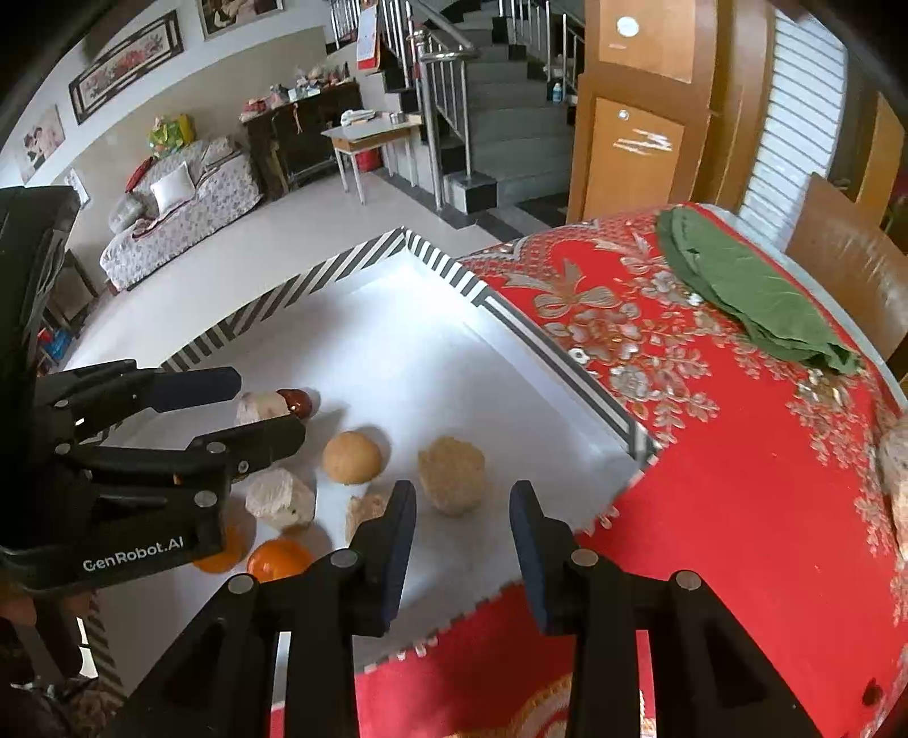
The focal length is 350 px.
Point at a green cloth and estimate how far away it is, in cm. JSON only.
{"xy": [723, 270], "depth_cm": 23.1}
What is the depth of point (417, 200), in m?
1.940
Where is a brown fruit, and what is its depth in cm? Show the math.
Location: (351, 460)
Edge pixels: (352, 431), (352, 484)
Span in the image = 484 - 431 = 53 px
Real span ~ 2.5 cm
Depth = focal length * real span / span in the image = 350 * 2.5 / 53 = 16.5 cm
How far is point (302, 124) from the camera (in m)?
1.940
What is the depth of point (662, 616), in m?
0.061
